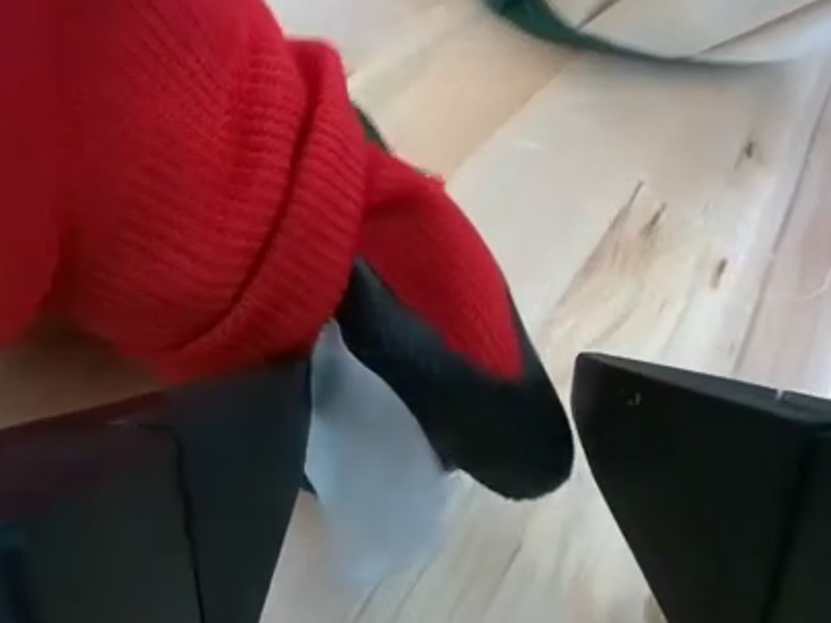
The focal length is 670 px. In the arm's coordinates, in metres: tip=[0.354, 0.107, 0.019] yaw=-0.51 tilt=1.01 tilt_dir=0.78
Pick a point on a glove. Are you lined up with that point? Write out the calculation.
Glove: at (31, 107)
Where the gripper would land if lowered straight down: (446, 388)
Error right in the picture ≈ -0.066 m
Error up in the picture ≈ 0.014 m
Picture right, in the arm's axes = (cos(yaw), sin(yaw)) = (cos(-0.51), sin(-0.51)) = (0.873, -0.488)
Picture up, in the arm's axes = (-sin(yaw), cos(yaw)) = (0.488, 0.873)
Move = error right × picture right + error up × picture up = -0.066 × (0.873, -0.488) + 0.014 × (0.488, 0.873) = (-0.051, 0.044) m
New position = tip + move = (0.354, 0.107) + (-0.051, 0.044) = (0.303, 0.151) m
Length of the move = √((-0.051)² + 0.044²) = 0.067 m
Lined up (within 0.02 m)? 0.067 ≥ 0.02, so no
